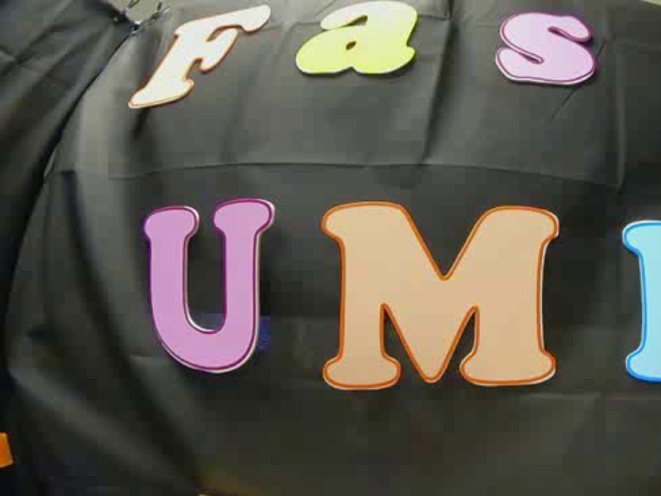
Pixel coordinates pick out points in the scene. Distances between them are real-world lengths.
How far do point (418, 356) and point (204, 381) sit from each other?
0.361 meters

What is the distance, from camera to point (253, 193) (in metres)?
0.709

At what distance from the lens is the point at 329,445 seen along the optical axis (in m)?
0.594

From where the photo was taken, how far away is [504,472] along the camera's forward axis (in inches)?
19.61

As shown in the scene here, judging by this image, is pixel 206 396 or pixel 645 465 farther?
pixel 206 396

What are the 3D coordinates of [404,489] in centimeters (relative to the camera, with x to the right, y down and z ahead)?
(8.1, 40.1, 54.8)

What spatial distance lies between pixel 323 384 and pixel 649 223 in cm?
56.3

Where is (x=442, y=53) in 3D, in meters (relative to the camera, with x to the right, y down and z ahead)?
(0.160, -0.410, 0.714)

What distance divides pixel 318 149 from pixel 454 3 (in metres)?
0.474

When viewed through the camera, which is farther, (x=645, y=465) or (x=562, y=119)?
(x=562, y=119)

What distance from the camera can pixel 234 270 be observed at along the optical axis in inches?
26.85

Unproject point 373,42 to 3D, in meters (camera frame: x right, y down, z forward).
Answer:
(0.036, -0.451, 0.766)

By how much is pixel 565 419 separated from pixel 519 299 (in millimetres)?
208

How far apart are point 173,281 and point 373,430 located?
429 mm

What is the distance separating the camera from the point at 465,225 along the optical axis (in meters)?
0.593

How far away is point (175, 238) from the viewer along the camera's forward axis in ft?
2.403

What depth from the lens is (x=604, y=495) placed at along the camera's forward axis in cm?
43.8

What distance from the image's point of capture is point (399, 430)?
560 mm

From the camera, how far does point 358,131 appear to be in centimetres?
69.1

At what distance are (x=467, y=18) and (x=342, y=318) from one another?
68.9 cm
